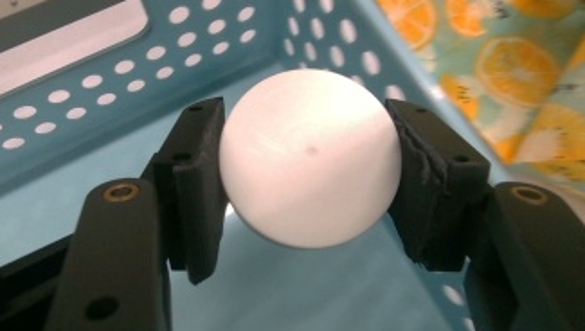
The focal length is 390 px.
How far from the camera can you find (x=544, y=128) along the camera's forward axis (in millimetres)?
186

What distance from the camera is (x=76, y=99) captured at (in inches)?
6.57

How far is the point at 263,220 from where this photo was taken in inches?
3.09

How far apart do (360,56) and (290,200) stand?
85mm

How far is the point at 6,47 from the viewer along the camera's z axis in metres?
0.129

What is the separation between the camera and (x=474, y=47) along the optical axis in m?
0.225

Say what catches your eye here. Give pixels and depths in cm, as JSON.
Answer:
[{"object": "white ball", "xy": [310, 169], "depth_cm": 7.9}]

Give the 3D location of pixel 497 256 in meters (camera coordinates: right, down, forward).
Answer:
(0.036, 0.016, 0.070)

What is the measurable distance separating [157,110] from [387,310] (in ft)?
0.488

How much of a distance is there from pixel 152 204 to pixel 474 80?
7.94 inches

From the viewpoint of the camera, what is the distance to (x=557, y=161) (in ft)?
0.607

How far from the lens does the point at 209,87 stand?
20.6cm

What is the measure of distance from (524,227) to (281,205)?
4.2cm

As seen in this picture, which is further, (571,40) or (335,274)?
(571,40)

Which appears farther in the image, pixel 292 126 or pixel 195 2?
pixel 195 2

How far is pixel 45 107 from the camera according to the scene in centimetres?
16.1

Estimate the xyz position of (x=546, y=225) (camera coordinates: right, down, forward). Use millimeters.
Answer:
(40, 10, 63)

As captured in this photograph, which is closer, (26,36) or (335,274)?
(26,36)
